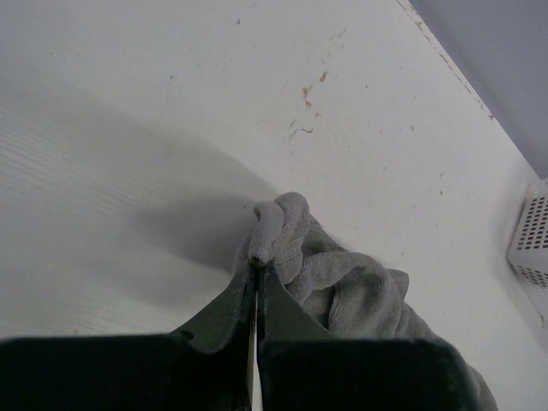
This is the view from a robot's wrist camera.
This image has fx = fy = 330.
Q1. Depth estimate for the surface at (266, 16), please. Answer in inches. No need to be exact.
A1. 13 in.

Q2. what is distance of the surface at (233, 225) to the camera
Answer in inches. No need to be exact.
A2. 12 in.

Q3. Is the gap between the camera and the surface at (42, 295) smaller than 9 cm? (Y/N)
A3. N.

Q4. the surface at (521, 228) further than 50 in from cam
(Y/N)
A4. N.

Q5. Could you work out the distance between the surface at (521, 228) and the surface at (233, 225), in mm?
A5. 576 mm.

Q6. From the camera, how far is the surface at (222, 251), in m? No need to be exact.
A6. 0.29 m.

